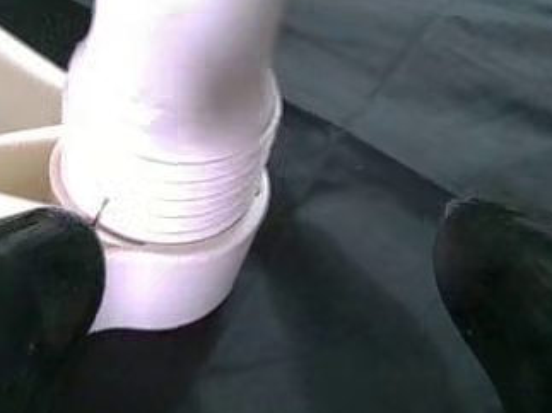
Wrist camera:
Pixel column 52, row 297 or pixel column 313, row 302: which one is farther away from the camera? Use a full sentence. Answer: Depth comparison of pixel column 52, row 297 and pixel column 313, row 302: the farther is pixel column 313, row 302.
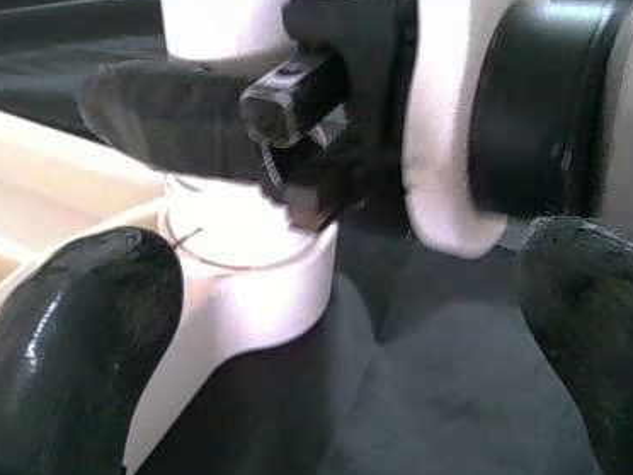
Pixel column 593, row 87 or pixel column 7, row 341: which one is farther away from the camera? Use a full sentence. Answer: Depth comparison of pixel column 593, row 87 and pixel column 7, row 341: the farther is pixel column 593, row 87.
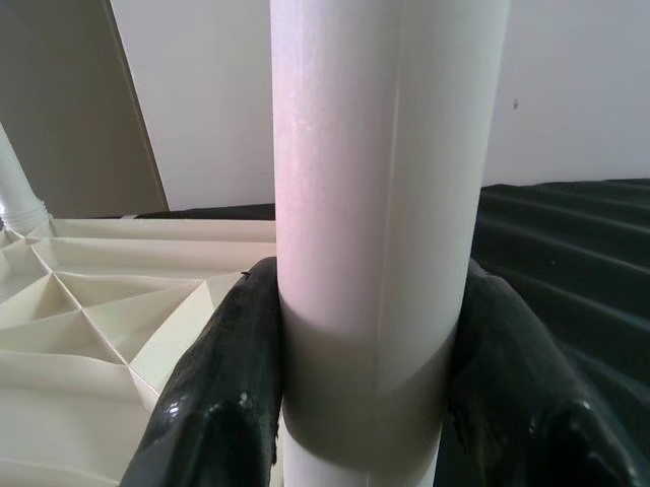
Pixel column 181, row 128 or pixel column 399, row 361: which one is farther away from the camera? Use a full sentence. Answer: Depth comparison of pixel column 181, row 128 and pixel column 399, row 361: the farther is pixel column 181, row 128.
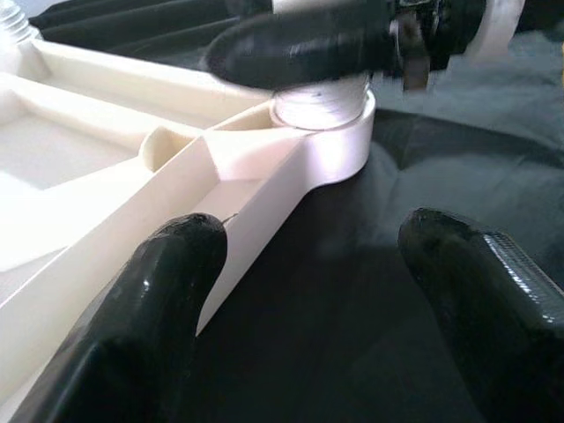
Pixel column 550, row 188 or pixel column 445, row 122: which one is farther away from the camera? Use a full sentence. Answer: Depth comparison of pixel column 550, row 188 and pixel column 445, row 122: the farther is pixel column 445, row 122.
